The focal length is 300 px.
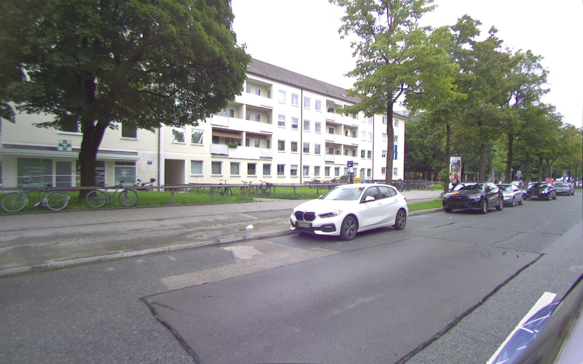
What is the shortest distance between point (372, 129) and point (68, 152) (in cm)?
4162

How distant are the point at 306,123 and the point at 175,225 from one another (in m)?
37.4

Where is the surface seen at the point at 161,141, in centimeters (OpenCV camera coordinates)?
(-1141, -322, 2729)

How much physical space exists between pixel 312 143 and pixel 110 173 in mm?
24319

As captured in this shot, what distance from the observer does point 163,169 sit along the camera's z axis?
27.4 meters

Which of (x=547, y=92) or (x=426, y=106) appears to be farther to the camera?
(x=547, y=92)

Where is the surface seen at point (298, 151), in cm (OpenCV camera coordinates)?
(135, -334, 3891)

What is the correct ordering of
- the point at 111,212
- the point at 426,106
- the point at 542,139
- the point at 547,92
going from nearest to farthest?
the point at 111,212 → the point at 426,106 → the point at 547,92 → the point at 542,139

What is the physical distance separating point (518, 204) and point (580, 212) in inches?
215

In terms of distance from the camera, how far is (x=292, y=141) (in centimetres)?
3880

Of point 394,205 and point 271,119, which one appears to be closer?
point 394,205

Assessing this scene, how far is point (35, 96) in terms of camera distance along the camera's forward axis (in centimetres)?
819

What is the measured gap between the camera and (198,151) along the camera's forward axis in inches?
1168

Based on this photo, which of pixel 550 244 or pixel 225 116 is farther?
pixel 225 116

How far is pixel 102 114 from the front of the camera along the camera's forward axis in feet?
34.8

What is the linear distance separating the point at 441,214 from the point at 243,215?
29.0ft

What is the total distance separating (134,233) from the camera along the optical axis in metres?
7.79

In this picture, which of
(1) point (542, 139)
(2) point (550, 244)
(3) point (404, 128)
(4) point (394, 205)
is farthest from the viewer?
(3) point (404, 128)

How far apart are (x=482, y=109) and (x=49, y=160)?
32.7 m

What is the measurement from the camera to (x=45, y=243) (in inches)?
260

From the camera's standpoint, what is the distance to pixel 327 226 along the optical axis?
759 cm

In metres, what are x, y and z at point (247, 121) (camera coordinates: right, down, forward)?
(-4.39, -6.04, 33.38)

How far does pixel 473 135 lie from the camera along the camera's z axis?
22.0m
